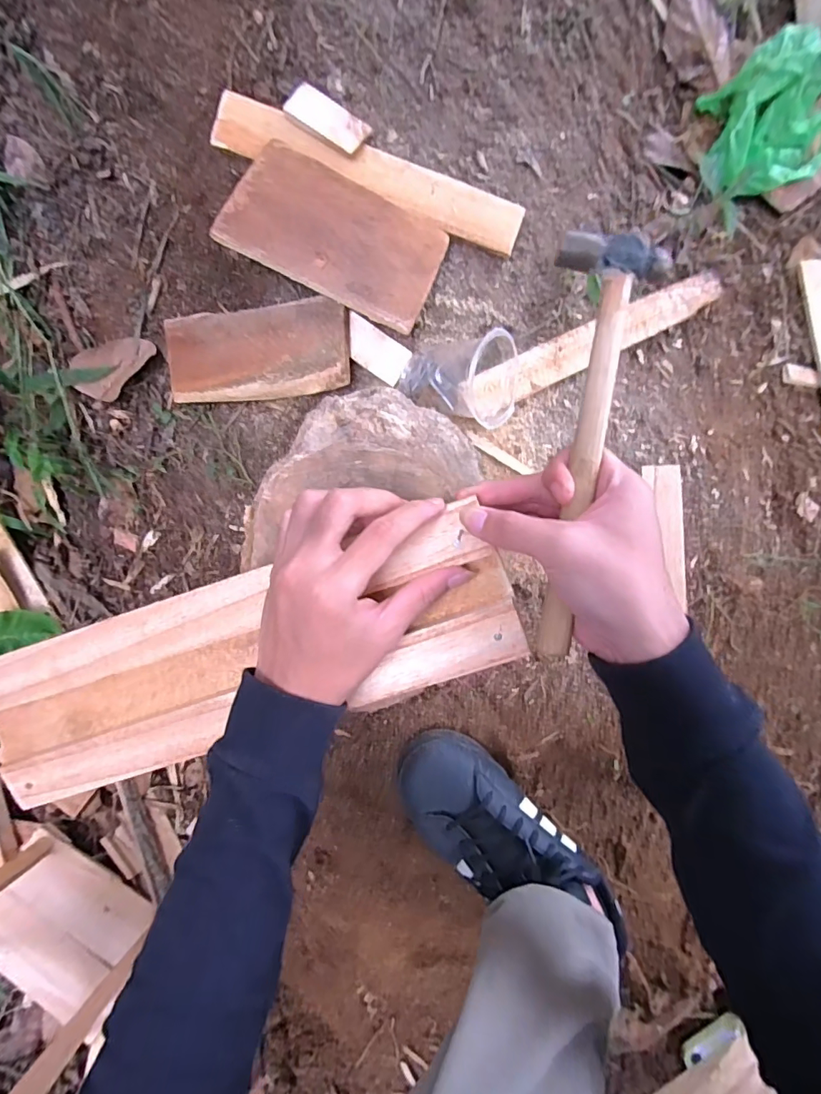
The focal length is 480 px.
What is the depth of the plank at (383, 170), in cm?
43.9
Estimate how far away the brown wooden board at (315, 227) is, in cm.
42.8
